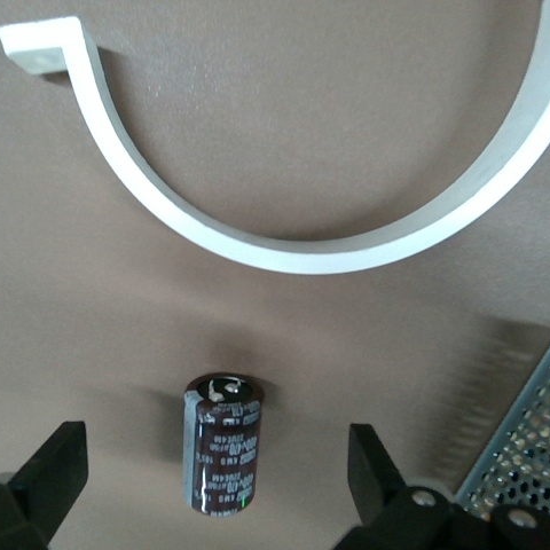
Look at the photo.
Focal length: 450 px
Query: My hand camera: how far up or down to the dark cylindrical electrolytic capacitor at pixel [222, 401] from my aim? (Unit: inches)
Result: 0.7 up
